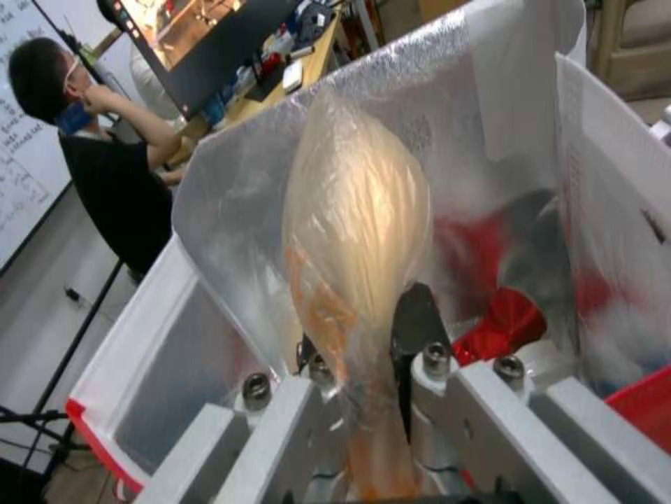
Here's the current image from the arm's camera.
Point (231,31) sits 1.15m from the camera.
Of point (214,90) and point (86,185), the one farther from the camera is point (86,185).
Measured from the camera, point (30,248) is 2.05m away.
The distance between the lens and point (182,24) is 1.06m.
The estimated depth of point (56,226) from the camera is 2.18m.
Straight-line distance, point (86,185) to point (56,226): 1.19m.
